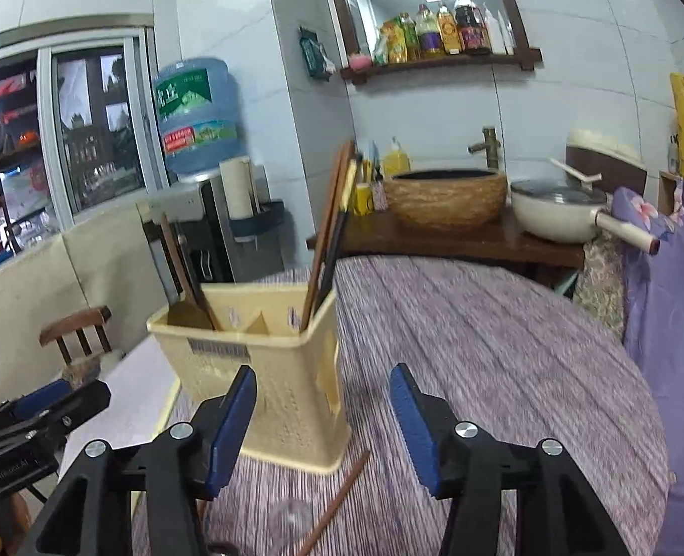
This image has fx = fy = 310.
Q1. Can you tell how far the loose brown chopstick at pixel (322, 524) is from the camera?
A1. 0.184 m

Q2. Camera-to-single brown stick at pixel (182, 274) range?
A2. 0.250 m

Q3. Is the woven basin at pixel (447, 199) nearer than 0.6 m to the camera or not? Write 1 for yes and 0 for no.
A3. 0

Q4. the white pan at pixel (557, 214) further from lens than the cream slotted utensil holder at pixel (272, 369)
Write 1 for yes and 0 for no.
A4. 1

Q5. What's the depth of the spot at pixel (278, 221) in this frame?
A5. 0.929 m

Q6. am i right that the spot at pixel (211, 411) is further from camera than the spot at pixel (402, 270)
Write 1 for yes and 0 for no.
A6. 0

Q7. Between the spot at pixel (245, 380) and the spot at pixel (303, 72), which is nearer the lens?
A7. The spot at pixel (245, 380)

